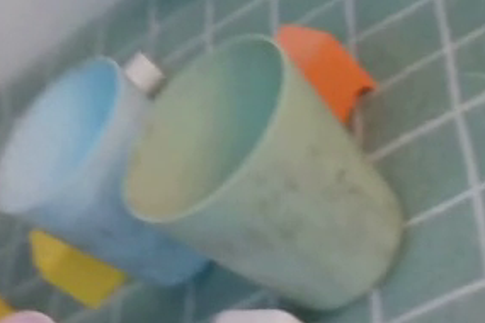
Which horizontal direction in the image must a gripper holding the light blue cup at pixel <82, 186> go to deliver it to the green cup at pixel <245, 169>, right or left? right
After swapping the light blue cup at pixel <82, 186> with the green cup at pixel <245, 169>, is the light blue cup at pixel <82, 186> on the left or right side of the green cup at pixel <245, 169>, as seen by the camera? right
